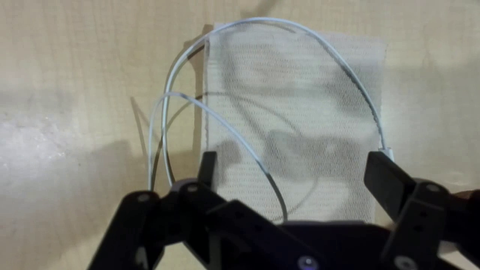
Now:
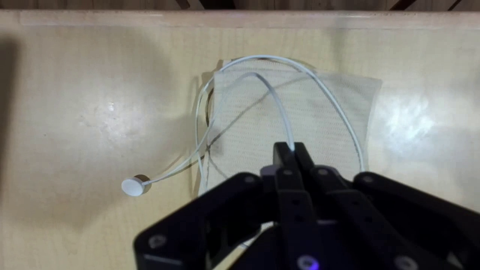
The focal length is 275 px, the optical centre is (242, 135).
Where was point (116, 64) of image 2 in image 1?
[57, 36]
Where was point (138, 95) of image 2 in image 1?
[96, 77]
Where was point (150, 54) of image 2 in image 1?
[109, 21]
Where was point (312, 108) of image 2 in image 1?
[323, 76]
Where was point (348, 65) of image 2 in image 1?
[352, 26]
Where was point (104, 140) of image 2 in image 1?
[48, 144]
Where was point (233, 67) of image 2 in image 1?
[225, 32]
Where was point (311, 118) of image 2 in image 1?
[323, 87]
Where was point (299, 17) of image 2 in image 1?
out of view
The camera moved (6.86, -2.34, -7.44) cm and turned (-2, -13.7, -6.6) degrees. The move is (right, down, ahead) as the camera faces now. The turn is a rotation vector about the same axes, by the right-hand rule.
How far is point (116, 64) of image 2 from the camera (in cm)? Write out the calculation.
Same point in image 1: (57, 36)
Lens distortion: small
Corrected for the turn = (57, 36) rotated by (2, 13.7, 6.6) degrees = (150, 22)
Parallax in y = 22 - 64 = -42 px
Pixels from centre = 22 - 135 = -113 px
Depth = (focal length * move down - pixels from centre * move ahead) / parallax = (275 * (-2.34) - (-113) * (-7.44)) / (-42) = (-643.5 - 840.72) / (-42) = -1484.22 / (-42) = 35.3 cm
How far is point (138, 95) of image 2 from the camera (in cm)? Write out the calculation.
Same point in image 1: (96, 77)
Lens distortion: small
Corrected for the turn = (96, 77) rotated by (2, 13.7, 6.6) degrees = (178, 61)
Parallax in x = 178 - 138 = 40 px
Pixels from centre = 178 - 242 = -64 px
Depth = (focal length * move right - pixels from centre * move ahead) / parallax = (275 * 6.86 - (-64) * (-7.44)) / 40 = (1886.5 - 476.16) / 40 = 1410.34 / 40 = 35.3 cm
